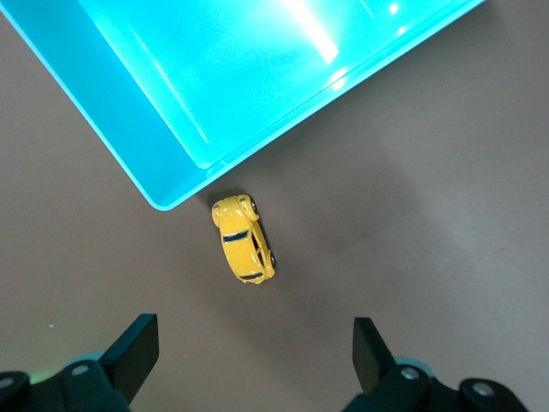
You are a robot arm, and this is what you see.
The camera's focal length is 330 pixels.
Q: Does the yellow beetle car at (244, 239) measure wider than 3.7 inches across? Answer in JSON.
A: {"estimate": false}
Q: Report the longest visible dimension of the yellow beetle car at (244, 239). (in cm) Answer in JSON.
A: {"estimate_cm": 10.5}
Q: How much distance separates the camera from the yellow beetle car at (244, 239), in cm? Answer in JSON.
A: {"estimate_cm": 35.8}
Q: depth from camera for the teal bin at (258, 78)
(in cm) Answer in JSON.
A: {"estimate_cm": 33.1}
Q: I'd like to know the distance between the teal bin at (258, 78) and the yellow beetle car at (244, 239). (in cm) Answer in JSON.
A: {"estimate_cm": 16.6}
